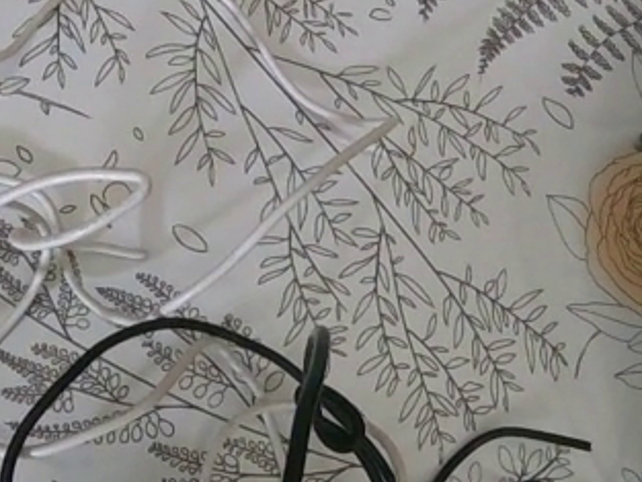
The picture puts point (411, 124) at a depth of 176 mm.
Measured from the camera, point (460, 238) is 172 mm away.
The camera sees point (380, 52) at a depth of 179 mm.
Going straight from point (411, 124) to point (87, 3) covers 74 mm.
